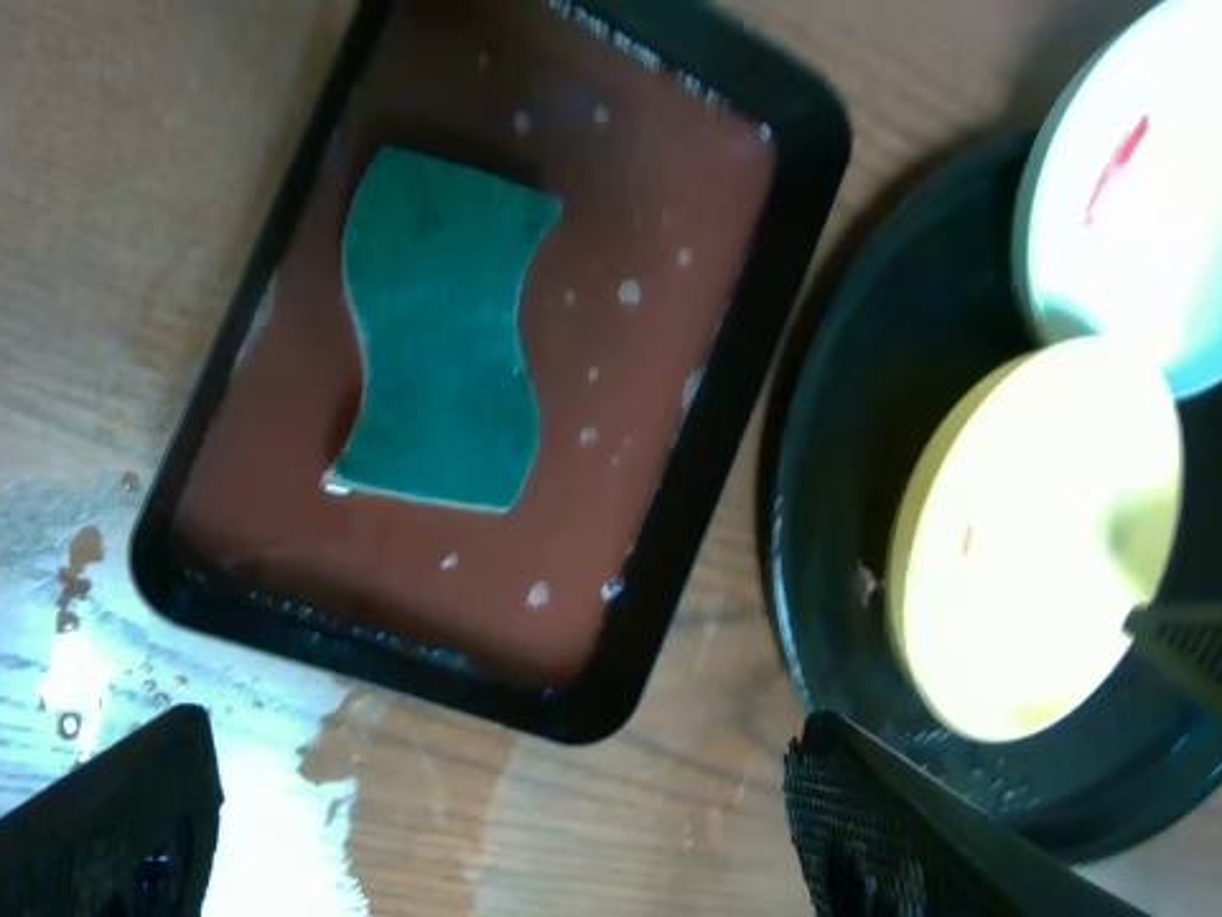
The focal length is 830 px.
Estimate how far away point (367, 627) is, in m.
0.316
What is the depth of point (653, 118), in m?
0.334
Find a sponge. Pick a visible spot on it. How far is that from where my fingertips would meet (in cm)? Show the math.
Where the fingertips would meet: pixel (497, 753), depth ~ 9.5 cm
Sponge: pixel (436, 327), depth ~ 28.9 cm
Ahead = object depth - fingertip depth = 28.9 - 9.5 = 19.4 cm
Right of the fingertips ~ -2.3 cm
Down from the fingertips ~ -8.0 cm
Straight-line distance = sqrt(ahead**2 + right**2 + down**2) = sqrt(19.4**2 + (-2.3)**2 + (-8.0)**2) = 21.1 cm
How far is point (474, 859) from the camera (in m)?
0.340
